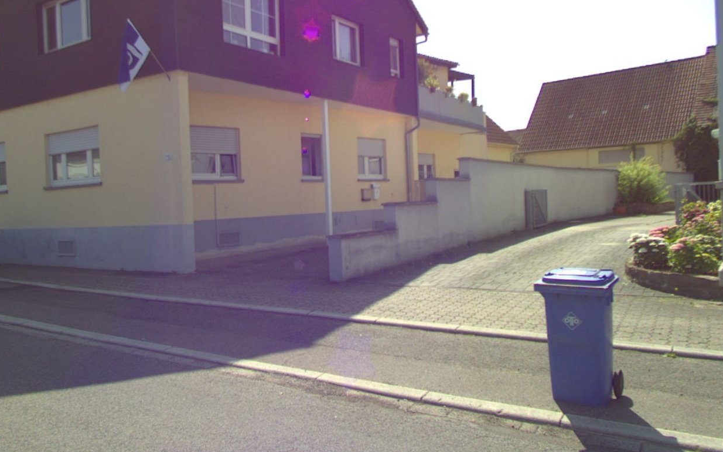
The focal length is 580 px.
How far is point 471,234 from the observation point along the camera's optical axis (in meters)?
14.8

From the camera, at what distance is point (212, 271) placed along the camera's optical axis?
12451 millimetres

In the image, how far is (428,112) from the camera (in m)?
21.9

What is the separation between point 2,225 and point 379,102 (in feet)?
38.0

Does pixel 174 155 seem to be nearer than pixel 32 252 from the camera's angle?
Yes

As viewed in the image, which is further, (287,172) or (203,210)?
(287,172)

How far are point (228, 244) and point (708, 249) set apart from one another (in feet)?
33.5

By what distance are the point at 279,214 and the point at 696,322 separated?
1118cm

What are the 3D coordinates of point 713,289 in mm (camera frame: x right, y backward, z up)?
(4197, -7604, -731)

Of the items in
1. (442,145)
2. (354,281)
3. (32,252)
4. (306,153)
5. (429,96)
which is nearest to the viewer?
(354,281)

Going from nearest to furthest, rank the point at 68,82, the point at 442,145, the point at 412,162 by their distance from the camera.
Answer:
1. the point at 68,82
2. the point at 412,162
3. the point at 442,145

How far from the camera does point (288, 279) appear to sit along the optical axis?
1066cm

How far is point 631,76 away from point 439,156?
2539 centimetres

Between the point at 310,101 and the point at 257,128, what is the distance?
66.4 inches

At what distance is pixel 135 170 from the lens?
40.4 ft

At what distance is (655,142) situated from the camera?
39.9m

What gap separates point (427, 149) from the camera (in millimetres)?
25744

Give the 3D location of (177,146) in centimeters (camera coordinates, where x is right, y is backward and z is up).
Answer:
(-379, -1167, 158)

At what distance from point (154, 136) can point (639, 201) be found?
2199 centimetres

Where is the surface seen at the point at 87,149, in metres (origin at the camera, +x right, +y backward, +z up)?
(-6.54, -13.30, 1.77)

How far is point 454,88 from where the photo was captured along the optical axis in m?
24.1

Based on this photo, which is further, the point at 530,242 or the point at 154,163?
the point at 530,242

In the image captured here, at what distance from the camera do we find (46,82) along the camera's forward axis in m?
13.7
